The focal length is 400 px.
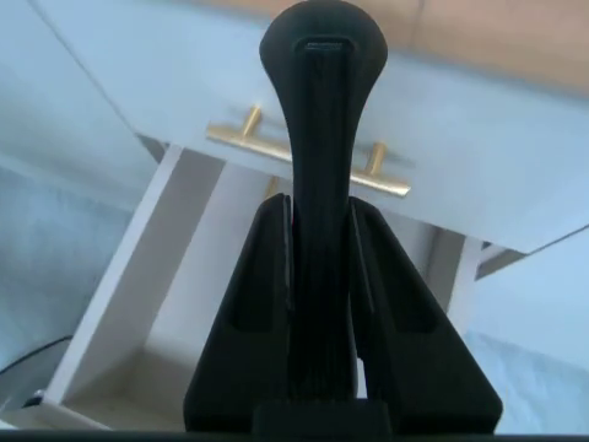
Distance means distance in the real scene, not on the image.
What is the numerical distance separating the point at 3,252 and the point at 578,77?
3.844 feet

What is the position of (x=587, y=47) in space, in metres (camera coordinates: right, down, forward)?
(0.133, -0.079, 0.183)

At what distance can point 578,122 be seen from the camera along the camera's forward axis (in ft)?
0.613

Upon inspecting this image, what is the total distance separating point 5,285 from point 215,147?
89.3 cm

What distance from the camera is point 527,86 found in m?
0.177

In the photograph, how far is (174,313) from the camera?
536mm

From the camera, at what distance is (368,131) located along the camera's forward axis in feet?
0.836

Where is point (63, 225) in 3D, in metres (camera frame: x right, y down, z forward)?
(-0.570, 0.011, 0.980)

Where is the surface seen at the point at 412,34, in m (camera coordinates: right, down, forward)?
(0.054, -0.085, 0.184)

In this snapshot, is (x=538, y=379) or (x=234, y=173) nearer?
(x=234, y=173)

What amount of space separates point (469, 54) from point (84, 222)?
39.25 inches

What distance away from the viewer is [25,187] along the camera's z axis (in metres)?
1.015

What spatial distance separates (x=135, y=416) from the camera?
44.1 cm

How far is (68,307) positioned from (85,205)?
0.249m

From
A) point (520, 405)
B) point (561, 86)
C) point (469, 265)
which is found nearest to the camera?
point (561, 86)

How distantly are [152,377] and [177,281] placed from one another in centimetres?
12.4

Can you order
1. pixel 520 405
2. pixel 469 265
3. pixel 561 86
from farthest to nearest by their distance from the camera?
pixel 520 405
pixel 469 265
pixel 561 86

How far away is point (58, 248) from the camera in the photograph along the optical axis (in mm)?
967

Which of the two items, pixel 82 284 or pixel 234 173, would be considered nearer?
pixel 234 173

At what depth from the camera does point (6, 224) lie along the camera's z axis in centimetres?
99.4

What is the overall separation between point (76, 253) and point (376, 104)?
941mm

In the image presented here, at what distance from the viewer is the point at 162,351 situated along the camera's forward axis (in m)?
0.520
